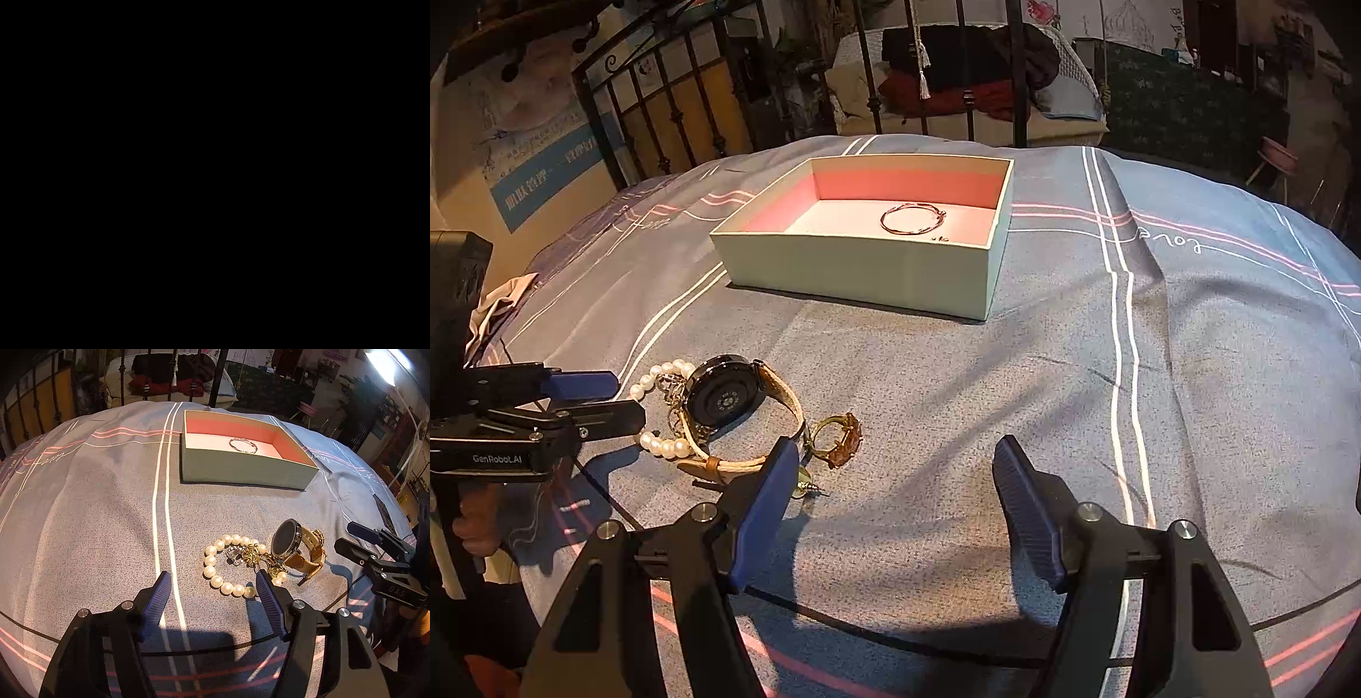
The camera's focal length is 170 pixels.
### How far does the camera sit from the spot at (151, 540)? Measure in inches. Roughly is fine.
5

### How far does the camera sit from the tan-strap watch @ (288, 542)? Measure in inches. Roughly is fine.
5

### How far does the camera sit from the open pale-green box @ (242, 470)? Measure in inches. Roughly is fine.
8

